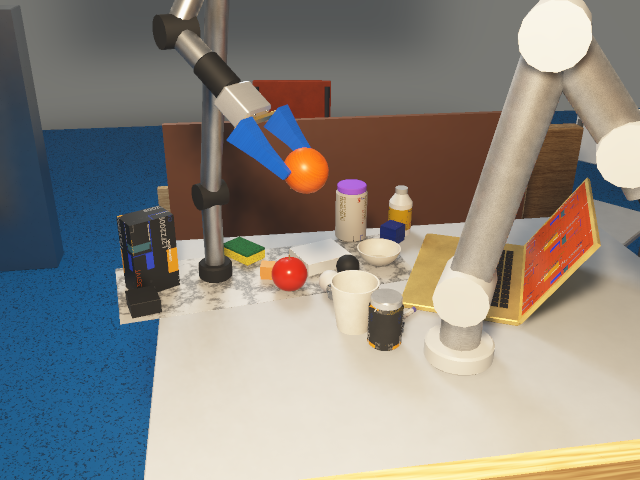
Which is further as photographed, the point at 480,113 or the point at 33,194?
the point at 33,194

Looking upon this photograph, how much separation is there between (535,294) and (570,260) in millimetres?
97

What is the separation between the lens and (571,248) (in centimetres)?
125.4

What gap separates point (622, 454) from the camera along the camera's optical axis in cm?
49.8

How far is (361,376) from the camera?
1125 millimetres

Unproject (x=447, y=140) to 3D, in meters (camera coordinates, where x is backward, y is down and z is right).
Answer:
(-1.987, -0.298, 0.382)

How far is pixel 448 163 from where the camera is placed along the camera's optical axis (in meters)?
2.020

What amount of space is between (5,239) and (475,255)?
288.7cm

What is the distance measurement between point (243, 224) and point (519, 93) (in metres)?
1.188

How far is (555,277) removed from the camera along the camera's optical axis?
4.040ft

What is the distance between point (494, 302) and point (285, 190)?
83.4 centimetres

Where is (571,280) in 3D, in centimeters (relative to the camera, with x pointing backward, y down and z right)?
(-143.4, 8.8, 54.4)

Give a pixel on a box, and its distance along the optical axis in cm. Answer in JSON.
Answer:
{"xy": [319, 255], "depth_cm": 147.0}

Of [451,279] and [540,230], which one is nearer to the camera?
[451,279]

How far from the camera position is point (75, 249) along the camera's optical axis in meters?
3.606

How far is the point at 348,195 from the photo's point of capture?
1542 millimetres

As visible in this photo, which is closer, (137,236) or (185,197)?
(137,236)

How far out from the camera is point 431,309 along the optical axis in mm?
1308
